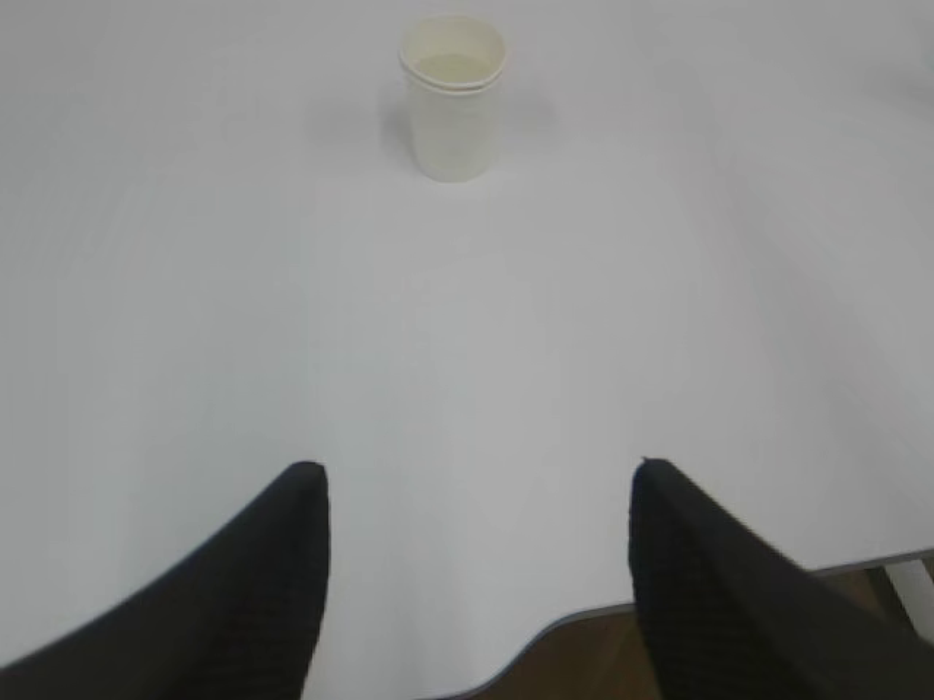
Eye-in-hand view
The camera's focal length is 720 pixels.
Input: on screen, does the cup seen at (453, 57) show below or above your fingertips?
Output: above
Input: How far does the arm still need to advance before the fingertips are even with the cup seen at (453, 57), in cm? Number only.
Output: 41.8
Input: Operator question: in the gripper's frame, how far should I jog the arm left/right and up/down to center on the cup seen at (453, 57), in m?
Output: left 0.015, up 0.067
